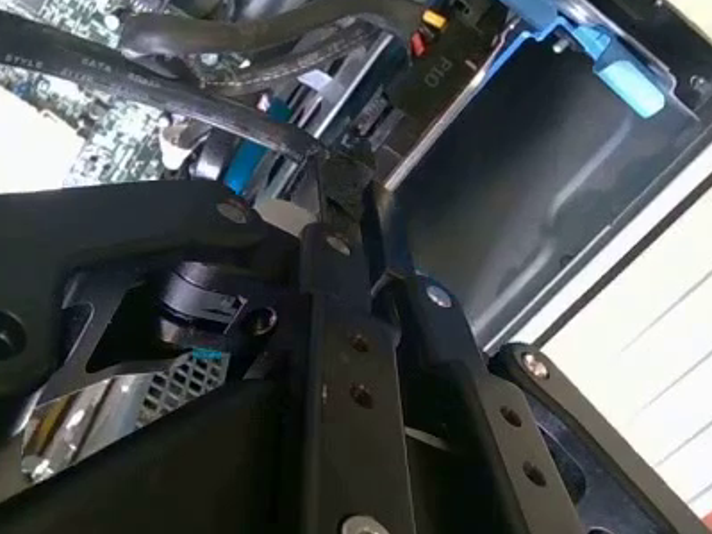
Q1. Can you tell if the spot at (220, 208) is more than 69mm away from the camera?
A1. yep

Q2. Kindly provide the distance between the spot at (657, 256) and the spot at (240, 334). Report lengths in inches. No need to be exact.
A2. roughly 12in

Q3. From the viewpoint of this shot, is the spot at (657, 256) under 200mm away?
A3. nope

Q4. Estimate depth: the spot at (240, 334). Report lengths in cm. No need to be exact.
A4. I'd estimate 11cm.

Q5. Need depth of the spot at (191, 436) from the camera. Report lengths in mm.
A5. Estimated at 75mm.

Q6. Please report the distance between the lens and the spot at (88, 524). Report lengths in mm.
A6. 61mm or so.

